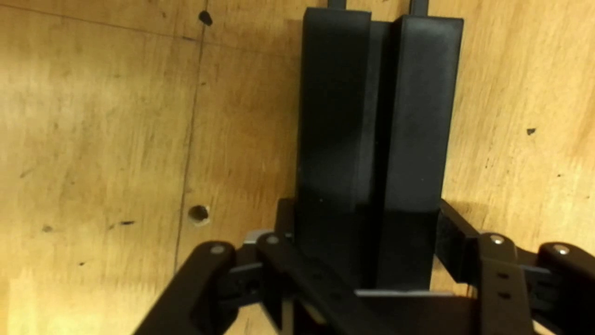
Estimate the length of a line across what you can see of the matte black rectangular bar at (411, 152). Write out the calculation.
Actual span ~ 2.4 cm
Edge pixels: (388, 150), (445, 155)
Apparent span = sqrt((445 - 388)**2 + (155 - 150)**2) = 57 px
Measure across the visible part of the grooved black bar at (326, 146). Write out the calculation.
Actual span ~ 2.5 cm
Edge pixels: (300, 145), (359, 148)
Apparent span = sqrt((359 - 300)**2 + (148 - 145)**2) = 59 px
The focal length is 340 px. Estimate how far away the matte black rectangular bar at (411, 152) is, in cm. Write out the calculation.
Distance = focal length * actual span / apparent span = 340 * 2.4 / 57 = 14.3 cm
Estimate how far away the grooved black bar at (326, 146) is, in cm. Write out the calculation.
Distance = focal length * actual span / apparent span = 340 * 2.5 / 59 = 14.4 cm
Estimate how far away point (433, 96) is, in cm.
13.7
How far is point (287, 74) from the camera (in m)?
0.16
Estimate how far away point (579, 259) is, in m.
0.11
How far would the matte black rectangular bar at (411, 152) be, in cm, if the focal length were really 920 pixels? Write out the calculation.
Distance = focal length * actual span / apparent span = 920 * 2.4 / 57 = 38.7 cm
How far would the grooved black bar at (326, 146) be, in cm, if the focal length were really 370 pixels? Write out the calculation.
Distance = focal length * actual span / apparent span = 370 * 2.5 / 59 = 15.7 cm
